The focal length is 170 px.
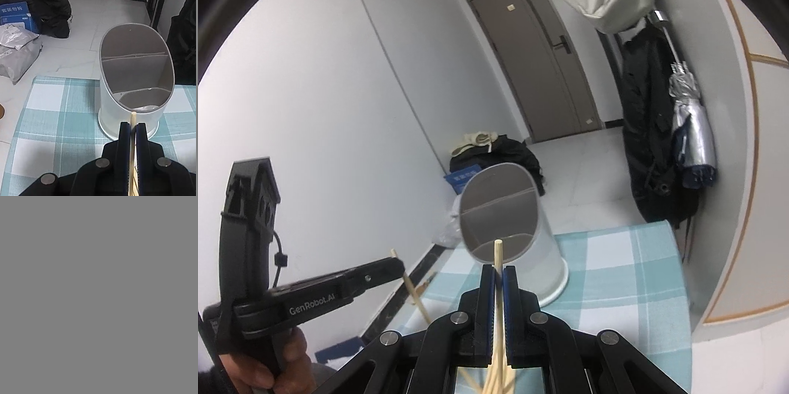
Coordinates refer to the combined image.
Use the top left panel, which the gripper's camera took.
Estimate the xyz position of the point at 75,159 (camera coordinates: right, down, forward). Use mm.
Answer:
(-41, 104, 283)

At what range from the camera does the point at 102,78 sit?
0.748 ft

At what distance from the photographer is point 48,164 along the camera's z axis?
27.3 centimetres

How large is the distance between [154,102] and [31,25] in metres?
1.19

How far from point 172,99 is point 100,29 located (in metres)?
1.26

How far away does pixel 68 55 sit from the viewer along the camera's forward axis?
1.18 m

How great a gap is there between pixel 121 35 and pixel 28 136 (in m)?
0.24

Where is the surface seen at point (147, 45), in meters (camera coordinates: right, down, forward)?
(0.076, -0.083, 0.257)

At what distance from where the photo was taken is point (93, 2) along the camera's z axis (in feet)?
6.49

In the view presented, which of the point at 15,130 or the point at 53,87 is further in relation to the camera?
the point at 53,87

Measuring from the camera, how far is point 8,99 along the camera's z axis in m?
0.90

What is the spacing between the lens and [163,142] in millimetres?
306

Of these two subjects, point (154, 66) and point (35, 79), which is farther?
point (35, 79)

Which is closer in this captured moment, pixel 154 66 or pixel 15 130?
pixel 154 66

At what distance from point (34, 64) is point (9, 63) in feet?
0.69

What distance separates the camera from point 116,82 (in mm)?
251

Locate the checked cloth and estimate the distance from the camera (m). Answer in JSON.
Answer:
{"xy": [46, 119], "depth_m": 0.335}

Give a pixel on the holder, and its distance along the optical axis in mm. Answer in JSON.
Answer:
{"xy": [136, 73], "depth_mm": 258}

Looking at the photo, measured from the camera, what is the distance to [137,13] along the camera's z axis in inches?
71.47
